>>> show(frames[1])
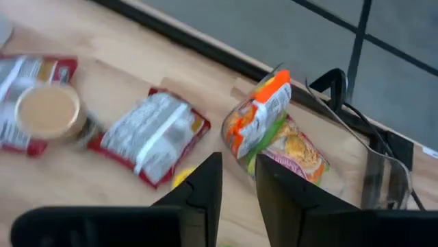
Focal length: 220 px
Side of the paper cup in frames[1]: left.
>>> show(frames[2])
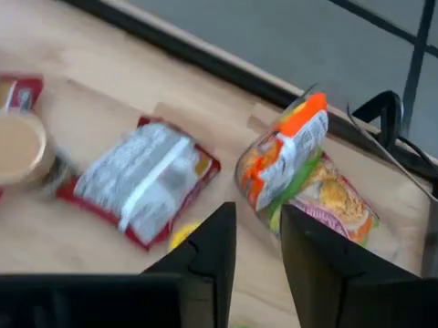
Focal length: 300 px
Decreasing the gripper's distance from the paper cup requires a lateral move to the left.
